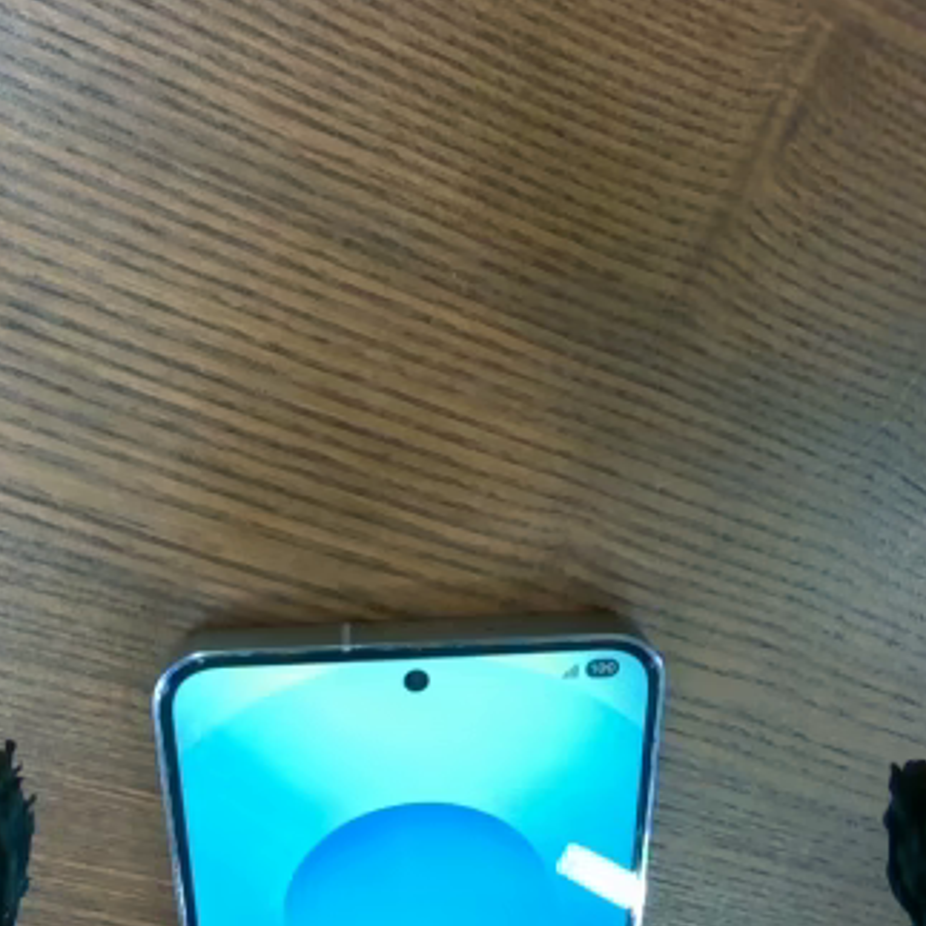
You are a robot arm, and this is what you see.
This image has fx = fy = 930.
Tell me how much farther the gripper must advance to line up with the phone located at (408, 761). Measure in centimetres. 3.0 cm
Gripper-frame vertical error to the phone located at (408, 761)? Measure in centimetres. down: 2.1 cm
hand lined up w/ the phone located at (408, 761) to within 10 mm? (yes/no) no
